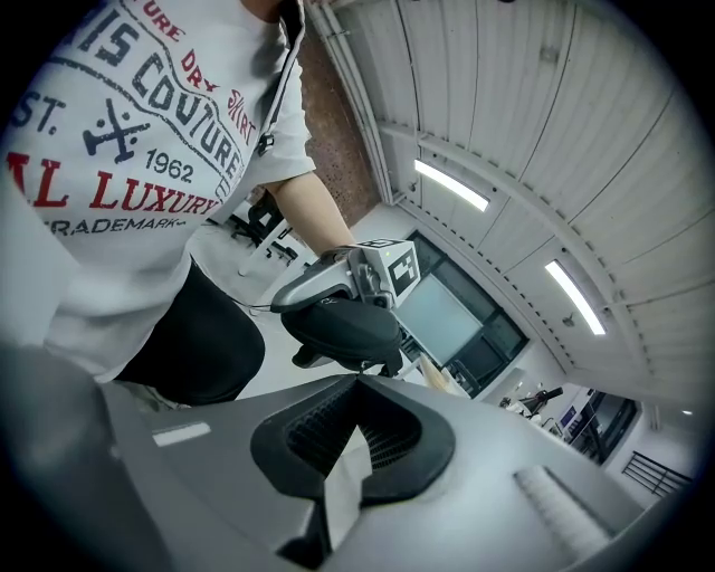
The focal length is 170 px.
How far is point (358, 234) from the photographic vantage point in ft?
10.644

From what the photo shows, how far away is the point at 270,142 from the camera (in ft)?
0.701

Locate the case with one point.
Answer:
(340,326)

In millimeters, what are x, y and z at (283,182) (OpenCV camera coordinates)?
(-142, -199, 273)

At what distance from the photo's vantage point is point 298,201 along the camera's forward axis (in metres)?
0.267

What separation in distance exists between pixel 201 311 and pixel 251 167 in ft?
0.958

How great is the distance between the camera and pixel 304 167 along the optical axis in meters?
0.269

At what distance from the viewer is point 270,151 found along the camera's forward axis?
0.224m

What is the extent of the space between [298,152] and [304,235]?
0.537ft

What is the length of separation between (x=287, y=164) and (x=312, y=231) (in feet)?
0.459

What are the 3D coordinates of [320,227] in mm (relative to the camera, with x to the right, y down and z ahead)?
(-62, -98, 260)

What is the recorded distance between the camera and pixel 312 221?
0.263 meters

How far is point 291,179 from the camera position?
27.1cm

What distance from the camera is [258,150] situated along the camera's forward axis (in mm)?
214
